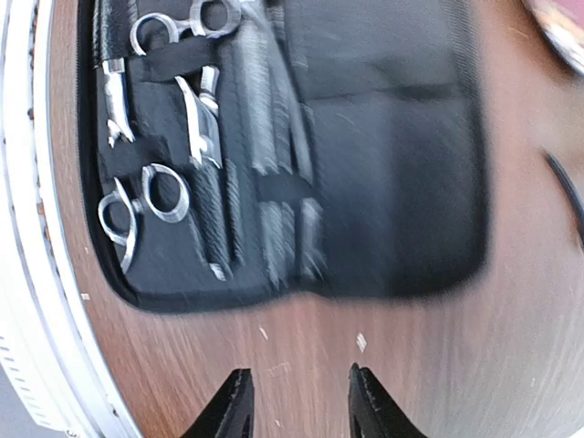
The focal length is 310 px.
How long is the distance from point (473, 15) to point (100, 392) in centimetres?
38.5

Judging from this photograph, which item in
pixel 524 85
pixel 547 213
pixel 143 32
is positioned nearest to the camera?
pixel 143 32

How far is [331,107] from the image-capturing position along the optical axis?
0.146 m

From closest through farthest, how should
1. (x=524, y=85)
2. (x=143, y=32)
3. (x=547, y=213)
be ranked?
(x=143, y=32)
(x=524, y=85)
(x=547, y=213)

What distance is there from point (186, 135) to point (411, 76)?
11.6cm

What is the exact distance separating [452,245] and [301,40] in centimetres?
13.0

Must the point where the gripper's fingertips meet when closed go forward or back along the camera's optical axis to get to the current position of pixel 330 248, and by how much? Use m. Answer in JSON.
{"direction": "forward", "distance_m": 0.071}

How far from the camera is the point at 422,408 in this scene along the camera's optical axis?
212 millimetres

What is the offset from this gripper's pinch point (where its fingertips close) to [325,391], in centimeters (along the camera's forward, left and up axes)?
(10.4, -1.9, -6.9)

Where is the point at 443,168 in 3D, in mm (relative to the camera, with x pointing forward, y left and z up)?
(139, -72, 24)

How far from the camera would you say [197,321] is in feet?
0.576

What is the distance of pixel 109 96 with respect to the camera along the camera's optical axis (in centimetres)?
13.2

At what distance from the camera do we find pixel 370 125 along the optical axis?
14.4 centimetres

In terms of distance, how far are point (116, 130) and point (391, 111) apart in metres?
0.139

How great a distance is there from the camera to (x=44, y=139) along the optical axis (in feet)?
0.470

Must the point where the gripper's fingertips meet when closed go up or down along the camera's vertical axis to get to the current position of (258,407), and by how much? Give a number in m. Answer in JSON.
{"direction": "down", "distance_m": 0.083}

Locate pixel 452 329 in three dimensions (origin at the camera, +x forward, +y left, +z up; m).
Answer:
(0.197, -0.114, -0.082)

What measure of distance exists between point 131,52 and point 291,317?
0.176 meters

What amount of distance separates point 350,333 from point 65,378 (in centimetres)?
22.5

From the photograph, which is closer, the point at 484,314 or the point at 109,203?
the point at 109,203

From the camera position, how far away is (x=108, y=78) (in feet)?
0.427

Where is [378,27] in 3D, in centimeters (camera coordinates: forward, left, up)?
(13.2, -4.1, 9.5)

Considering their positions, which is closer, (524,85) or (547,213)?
(524,85)

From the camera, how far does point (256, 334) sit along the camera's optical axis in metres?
0.181

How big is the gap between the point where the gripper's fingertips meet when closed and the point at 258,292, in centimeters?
7.9

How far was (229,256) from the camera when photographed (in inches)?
6.29

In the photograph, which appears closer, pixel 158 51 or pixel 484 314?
pixel 158 51
